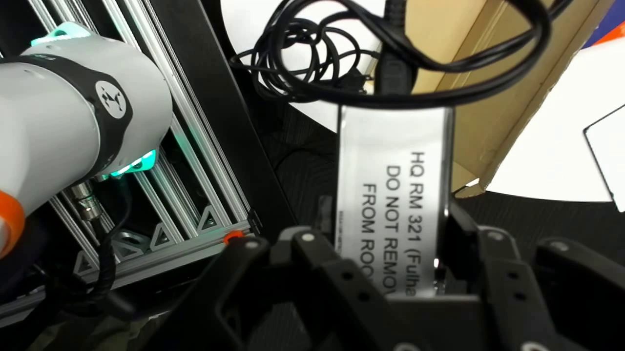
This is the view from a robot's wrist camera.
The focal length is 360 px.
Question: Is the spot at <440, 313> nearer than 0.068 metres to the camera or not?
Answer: No.

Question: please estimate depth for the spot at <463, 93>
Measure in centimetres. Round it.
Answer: It's 13 centimetres away.

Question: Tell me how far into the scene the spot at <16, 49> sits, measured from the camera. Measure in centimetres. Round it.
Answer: The camera is 43 centimetres from the spot at <16, 49>.

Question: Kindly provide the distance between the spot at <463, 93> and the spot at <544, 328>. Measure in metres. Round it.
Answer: They're about 0.08 metres apart.

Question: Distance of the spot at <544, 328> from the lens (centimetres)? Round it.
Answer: 7 centimetres.

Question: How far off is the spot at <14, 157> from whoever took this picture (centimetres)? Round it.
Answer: It's roughly 24 centimetres from the lens.

